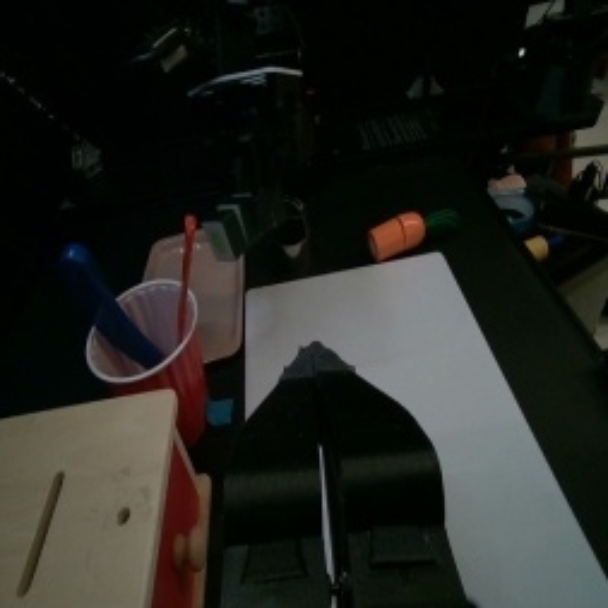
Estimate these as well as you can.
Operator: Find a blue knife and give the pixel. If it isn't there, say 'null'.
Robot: 87,289
